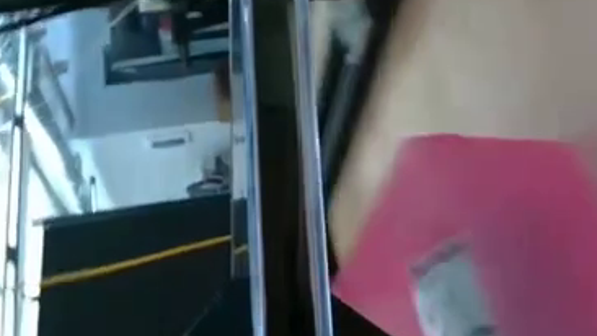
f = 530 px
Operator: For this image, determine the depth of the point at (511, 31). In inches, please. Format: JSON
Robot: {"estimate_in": 12.1}
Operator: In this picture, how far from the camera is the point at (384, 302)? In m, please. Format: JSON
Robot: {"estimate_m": 0.412}
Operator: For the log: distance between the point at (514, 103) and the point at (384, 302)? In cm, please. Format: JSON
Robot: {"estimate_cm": 17.8}
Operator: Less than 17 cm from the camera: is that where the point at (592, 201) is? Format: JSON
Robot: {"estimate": false}
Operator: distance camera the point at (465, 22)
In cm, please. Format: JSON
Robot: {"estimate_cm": 35.5}
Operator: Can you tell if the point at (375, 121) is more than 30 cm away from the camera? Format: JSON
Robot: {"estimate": true}
